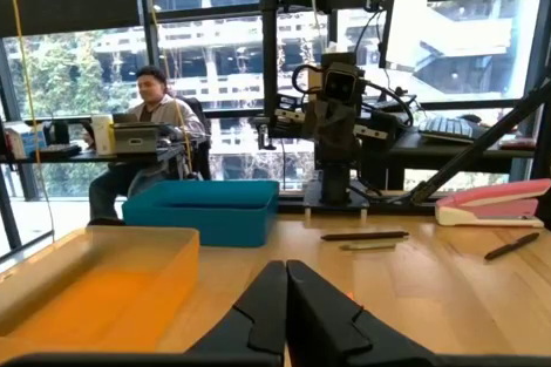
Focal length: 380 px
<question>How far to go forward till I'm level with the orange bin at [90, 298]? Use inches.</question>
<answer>12.7 inches.</answer>
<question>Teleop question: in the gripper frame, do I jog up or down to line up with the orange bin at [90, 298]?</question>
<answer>Down.</answer>
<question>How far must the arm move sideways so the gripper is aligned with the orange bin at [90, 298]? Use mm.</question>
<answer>218 millimeters to the left.</answer>
